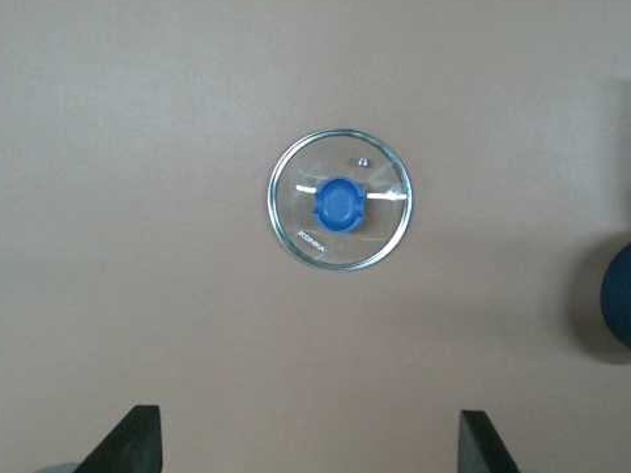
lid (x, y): x=339, y=199
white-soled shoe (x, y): Not in this picture.
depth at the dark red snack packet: Not found.
